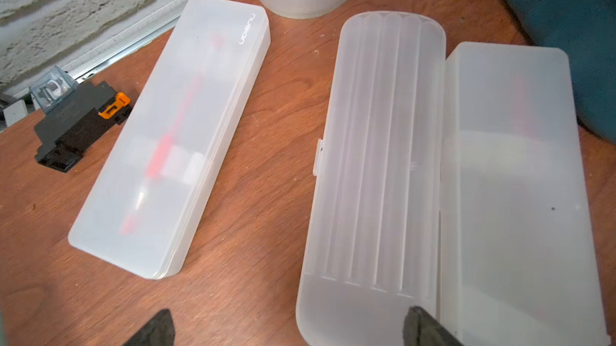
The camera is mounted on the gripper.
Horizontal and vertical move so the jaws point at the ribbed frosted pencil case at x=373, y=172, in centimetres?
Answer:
right by 5.1 cm / up by 1.9 cm
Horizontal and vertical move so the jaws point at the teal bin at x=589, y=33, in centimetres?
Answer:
right by 18.8 cm / up by 9.2 cm
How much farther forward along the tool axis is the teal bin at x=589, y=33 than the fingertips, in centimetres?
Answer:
12.1 cm
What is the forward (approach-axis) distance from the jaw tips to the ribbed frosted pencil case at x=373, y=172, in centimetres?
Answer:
8.5 cm
